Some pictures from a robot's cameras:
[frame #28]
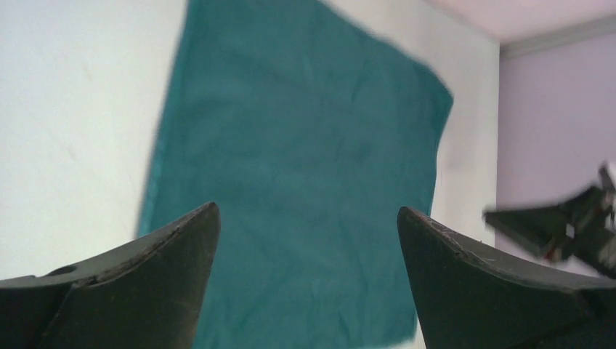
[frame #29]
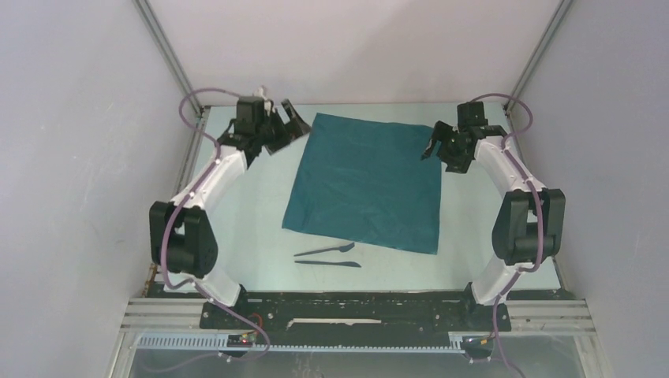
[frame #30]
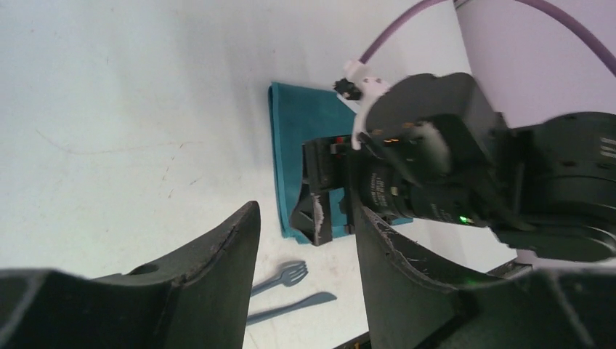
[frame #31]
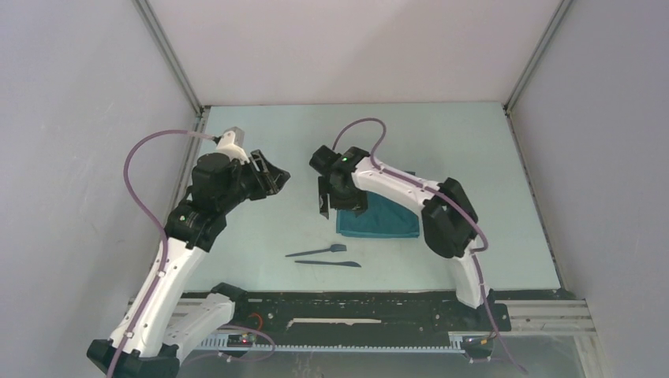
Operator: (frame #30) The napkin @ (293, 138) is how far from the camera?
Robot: 47.7cm
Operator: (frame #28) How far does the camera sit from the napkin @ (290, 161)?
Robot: 37.8cm
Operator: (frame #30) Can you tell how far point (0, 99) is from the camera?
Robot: 30.7cm
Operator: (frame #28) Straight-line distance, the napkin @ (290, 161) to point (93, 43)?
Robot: 21.9cm
